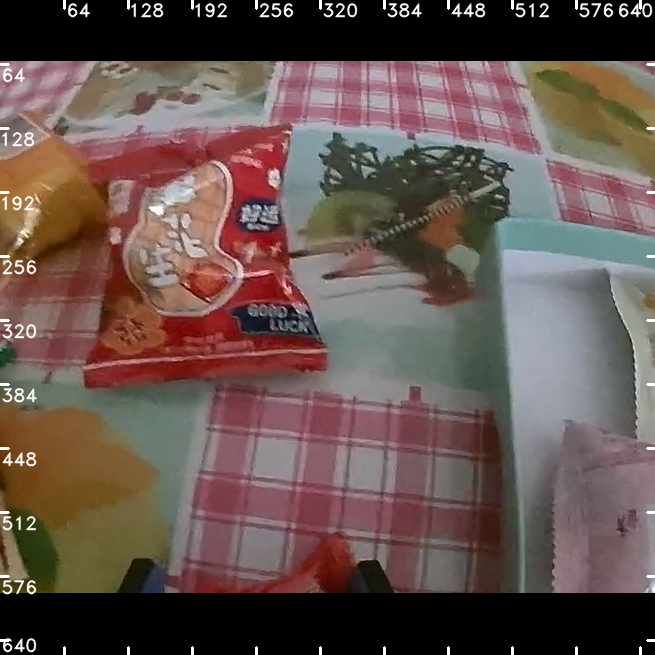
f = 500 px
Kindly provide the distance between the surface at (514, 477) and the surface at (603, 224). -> ~13.3 cm
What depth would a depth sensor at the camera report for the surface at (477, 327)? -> ~15.9 cm
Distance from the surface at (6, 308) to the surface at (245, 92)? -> ~14.7 cm
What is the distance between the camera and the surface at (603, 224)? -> ~18.6 cm
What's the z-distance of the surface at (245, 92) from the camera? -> ~22.3 cm
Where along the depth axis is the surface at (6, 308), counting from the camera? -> ~16.8 cm
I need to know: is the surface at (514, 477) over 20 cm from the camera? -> No
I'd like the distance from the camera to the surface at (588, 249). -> ~14.9 cm
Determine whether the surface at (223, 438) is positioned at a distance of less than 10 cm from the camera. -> No
